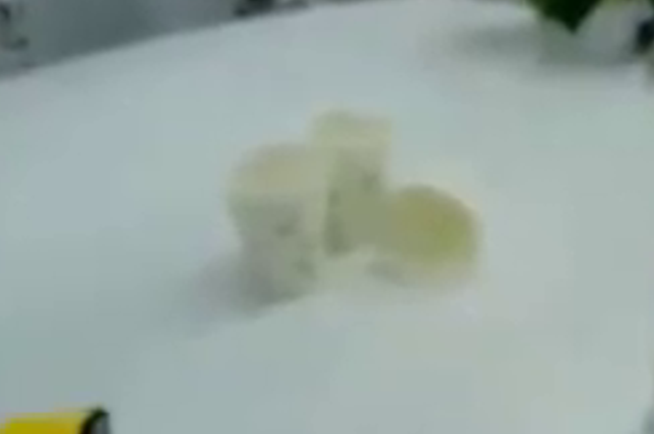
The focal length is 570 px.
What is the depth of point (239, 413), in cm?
28.2
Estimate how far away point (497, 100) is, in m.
0.706
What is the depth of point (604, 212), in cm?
46.8
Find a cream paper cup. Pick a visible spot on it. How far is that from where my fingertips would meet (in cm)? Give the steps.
Where the fingertips would meet: at (400, 391), depth ≈ 12.4 cm
Cream paper cup: at (349, 140), depth ≈ 40.6 cm
Ahead = object depth - fingertip depth = 40.6 - 12.4 = 28.2 cm
Right of the fingertips ≈ -4.2 cm
Down from the fingertips ≈ -7.2 cm
Straight-line distance = √(ahead² + right² + down²) = √(28.2² + (-4.2)² + (-7.2)²) = 29.4 cm
